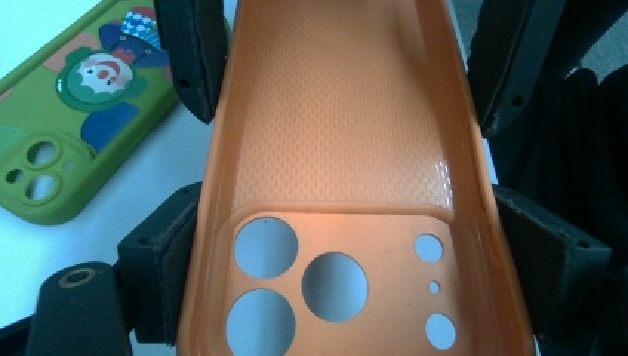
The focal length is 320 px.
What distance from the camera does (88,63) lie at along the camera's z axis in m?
0.173

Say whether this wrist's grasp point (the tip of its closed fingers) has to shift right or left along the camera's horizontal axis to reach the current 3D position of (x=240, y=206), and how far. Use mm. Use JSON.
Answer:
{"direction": "left", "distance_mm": 28}

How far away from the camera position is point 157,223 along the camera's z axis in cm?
6.6

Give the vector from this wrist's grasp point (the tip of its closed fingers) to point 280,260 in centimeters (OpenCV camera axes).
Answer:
(-2.6, 3.3, 4.1)

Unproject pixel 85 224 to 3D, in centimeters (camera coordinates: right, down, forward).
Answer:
(-10.8, 2.3, 15.1)

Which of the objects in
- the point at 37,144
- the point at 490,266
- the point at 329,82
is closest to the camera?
the point at 490,266

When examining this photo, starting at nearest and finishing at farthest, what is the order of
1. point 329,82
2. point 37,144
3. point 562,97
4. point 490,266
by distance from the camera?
point 490,266
point 329,82
point 37,144
point 562,97

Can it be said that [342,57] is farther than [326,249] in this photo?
Yes

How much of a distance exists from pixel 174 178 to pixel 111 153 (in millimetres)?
31

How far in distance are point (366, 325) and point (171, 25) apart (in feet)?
0.262

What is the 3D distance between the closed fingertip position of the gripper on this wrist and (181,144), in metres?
0.103

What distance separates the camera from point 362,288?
15.2cm

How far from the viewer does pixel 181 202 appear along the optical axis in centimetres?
7.5

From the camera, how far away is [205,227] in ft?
0.229

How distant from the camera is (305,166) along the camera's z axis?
8.3 centimetres

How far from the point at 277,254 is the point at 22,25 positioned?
0.205 m

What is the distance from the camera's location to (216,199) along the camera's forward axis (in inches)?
2.98

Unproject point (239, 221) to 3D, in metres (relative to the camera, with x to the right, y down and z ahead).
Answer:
(-0.017, 0.011, 0.076)

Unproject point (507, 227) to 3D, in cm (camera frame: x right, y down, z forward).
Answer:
(4.4, 1.1, 7.2)

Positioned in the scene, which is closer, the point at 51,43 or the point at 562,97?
the point at 51,43

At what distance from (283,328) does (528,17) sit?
140mm

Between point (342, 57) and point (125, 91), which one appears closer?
point (342, 57)

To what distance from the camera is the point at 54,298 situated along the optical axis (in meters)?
0.052

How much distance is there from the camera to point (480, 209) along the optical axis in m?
0.075

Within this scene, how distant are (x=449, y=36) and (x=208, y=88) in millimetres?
73

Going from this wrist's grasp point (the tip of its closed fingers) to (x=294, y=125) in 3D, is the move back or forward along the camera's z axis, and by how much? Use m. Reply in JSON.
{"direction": "back", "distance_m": 0.024}

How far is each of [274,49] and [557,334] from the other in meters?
0.097
